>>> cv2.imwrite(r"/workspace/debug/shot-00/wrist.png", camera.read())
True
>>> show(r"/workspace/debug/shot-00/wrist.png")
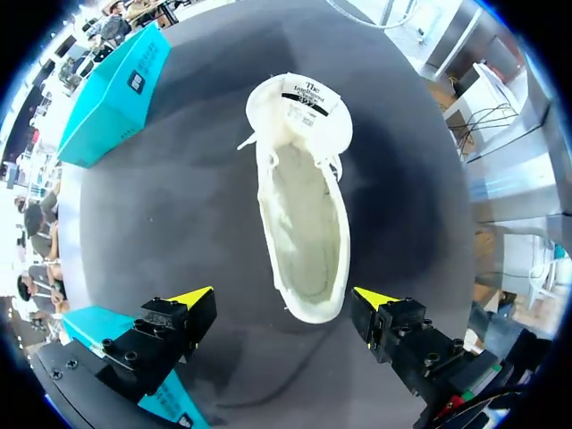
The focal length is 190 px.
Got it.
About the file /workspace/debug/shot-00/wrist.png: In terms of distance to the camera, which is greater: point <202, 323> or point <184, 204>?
point <184, 204>
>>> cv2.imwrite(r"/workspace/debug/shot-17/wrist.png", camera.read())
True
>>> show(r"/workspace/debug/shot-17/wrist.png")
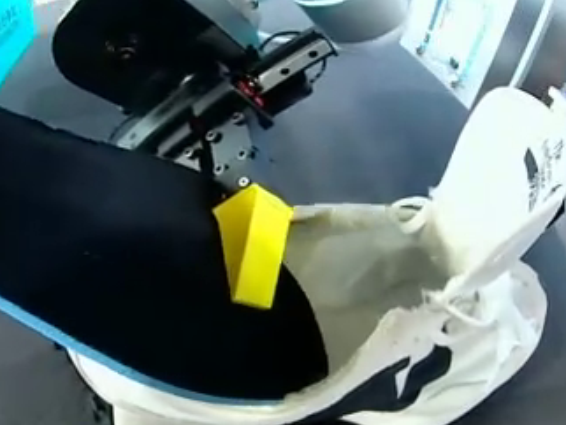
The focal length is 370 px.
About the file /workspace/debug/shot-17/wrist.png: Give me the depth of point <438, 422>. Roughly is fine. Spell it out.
one hundred seventy-five millimetres
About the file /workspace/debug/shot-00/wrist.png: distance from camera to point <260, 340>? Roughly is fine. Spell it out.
two hundred forty-nine millimetres
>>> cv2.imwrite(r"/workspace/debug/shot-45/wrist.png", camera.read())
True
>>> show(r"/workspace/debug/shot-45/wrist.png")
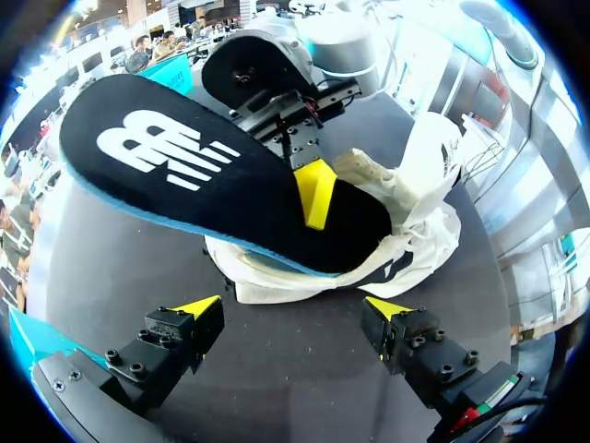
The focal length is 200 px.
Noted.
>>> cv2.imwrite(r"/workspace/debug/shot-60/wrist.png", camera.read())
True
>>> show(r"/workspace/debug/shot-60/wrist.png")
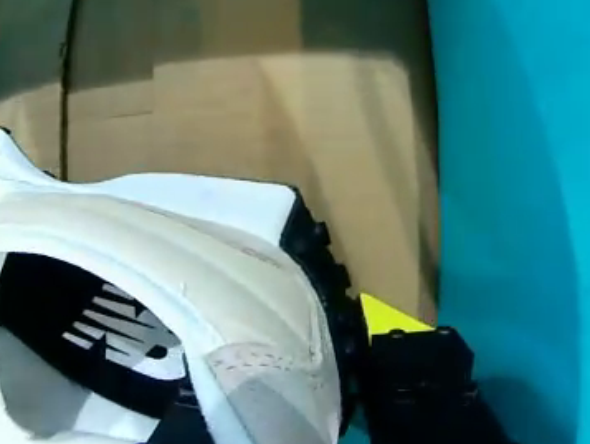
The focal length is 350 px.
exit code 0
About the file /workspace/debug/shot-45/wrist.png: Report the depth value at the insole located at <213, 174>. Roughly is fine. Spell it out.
seventy-one millimetres
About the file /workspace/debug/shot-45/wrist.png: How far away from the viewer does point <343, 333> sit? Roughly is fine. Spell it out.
one hundred seventy-four millimetres
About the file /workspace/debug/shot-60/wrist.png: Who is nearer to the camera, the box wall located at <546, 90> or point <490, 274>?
the box wall located at <546, 90>
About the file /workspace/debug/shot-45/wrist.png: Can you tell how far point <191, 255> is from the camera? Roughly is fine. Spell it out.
two hundred eight millimetres
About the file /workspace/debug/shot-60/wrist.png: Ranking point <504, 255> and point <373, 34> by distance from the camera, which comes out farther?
point <373, 34>
